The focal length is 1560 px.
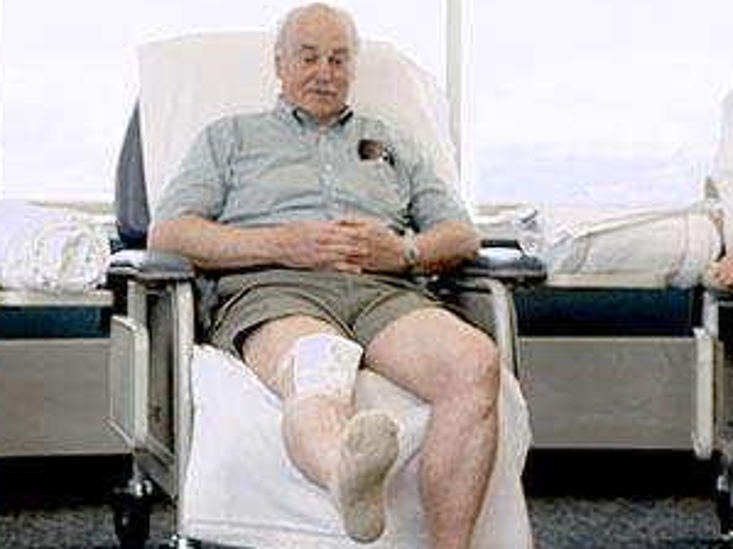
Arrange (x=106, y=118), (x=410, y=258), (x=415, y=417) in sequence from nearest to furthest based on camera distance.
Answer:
(x=415, y=417) → (x=410, y=258) → (x=106, y=118)

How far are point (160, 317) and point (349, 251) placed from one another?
0.32 m

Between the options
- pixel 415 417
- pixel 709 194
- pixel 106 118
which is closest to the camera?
pixel 415 417

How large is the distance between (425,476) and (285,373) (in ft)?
0.80

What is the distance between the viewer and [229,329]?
92.8 inches

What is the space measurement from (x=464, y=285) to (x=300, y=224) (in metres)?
0.32

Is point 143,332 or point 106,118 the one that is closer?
point 143,332

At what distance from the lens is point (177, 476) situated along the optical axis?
2337 mm

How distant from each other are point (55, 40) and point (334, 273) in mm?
1438

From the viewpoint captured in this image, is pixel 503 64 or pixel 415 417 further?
pixel 503 64

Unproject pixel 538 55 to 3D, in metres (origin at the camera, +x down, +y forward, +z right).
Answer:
(-0.55, 3.96, 0.43)

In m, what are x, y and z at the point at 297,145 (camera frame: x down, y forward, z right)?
(-0.23, 2.77, -0.12)

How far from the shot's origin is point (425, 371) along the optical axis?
86.8 inches

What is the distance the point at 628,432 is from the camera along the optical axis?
146 inches

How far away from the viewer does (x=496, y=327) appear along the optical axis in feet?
8.09

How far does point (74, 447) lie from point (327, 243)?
1.20 metres

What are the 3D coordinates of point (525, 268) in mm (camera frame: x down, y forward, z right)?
(-10, 2489, 249)

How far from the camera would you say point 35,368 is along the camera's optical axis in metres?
3.44

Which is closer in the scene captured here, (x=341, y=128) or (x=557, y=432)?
(x=341, y=128)

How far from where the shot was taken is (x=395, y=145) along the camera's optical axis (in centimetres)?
284

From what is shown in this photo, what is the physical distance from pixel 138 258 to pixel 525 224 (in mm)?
710

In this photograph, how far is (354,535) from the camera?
191 centimetres

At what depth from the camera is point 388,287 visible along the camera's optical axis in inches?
99.1
